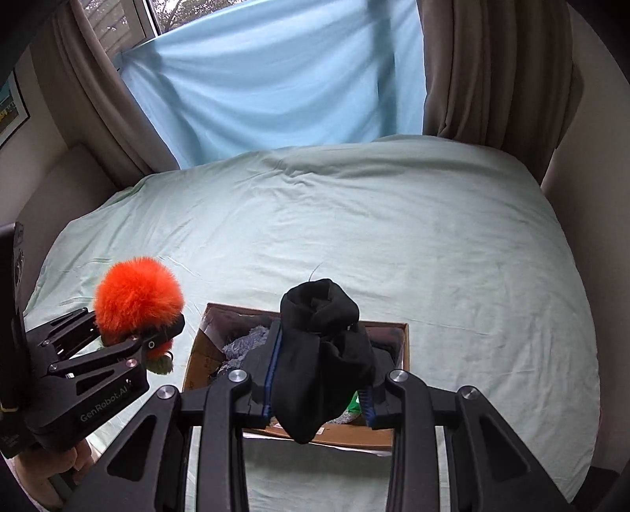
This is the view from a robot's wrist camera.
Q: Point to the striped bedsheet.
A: Striped bedsheet not visible
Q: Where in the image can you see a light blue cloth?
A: (275, 79)
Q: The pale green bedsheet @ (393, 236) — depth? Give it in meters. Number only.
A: 0.454
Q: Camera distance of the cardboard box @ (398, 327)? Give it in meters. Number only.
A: 0.279
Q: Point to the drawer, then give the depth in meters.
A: Not visible
